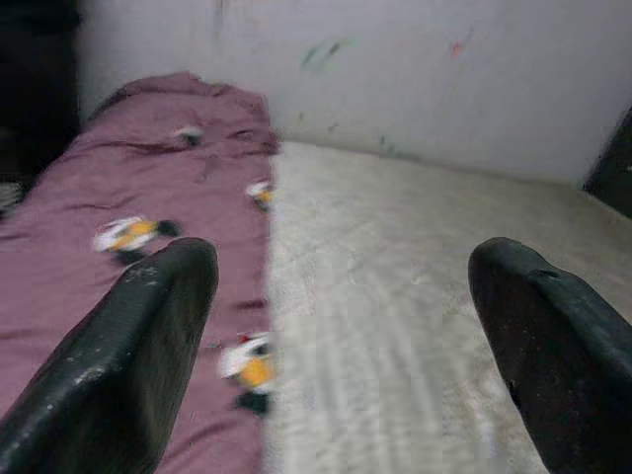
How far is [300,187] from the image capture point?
3.447ft

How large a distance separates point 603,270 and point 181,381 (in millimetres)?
1191

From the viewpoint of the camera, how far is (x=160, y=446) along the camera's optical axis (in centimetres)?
7.3

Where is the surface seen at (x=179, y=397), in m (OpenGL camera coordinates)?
(-0.029, -0.033, -0.082)

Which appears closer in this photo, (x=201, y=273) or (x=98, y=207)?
(x=201, y=273)

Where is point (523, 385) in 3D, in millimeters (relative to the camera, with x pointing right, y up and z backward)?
(40, -29, -77)

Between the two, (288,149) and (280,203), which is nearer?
(280,203)

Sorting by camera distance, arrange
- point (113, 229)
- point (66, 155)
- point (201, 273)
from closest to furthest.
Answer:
point (201, 273) < point (113, 229) < point (66, 155)

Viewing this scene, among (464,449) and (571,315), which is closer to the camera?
(571,315)

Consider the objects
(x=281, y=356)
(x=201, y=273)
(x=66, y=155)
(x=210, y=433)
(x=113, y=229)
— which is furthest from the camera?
(x=66, y=155)

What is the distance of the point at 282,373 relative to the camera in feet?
1.78

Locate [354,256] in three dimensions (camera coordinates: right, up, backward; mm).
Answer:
(71, -40, -820)

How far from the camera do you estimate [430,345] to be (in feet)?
2.11

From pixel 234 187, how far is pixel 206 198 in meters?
0.09

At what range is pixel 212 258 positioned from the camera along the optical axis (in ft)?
0.33

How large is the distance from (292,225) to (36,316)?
1.605ft

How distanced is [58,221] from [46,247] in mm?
77

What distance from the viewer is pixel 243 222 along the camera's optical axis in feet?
2.64

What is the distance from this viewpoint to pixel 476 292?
0.10 m

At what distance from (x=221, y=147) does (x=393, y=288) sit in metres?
0.59

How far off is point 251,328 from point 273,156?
0.72 meters

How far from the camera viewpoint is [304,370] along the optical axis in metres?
0.55

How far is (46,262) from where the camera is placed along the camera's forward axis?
0.61 meters
